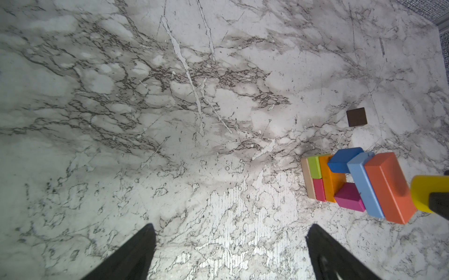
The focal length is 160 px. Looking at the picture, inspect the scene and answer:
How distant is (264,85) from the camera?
0.24 metres

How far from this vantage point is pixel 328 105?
28.5 cm

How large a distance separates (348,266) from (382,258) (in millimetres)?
343

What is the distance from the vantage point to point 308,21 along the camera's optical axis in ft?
0.97

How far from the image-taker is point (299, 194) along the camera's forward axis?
0.24 meters

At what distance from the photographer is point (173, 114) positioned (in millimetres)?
196

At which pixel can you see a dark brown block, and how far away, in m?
(355,116), 0.291 m

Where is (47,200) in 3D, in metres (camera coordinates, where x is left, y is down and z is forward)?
(0.175, 0.050, 0.149)

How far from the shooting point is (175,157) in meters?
0.19

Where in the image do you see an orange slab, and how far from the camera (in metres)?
(388, 187), 0.151 metres

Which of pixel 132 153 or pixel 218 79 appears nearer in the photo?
pixel 132 153

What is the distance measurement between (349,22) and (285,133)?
0.30 m

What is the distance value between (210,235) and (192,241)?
2.2 cm

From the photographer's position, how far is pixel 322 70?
11.47 inches

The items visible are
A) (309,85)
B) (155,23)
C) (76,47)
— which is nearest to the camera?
(76,47)

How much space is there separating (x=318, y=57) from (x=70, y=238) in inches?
16.58

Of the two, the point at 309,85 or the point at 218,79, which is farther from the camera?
the point at 309,85

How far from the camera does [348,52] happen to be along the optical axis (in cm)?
32.3

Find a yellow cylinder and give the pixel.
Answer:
(426, 193)

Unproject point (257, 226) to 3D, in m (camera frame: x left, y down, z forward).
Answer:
(-0.036, 0.106, 0.213)
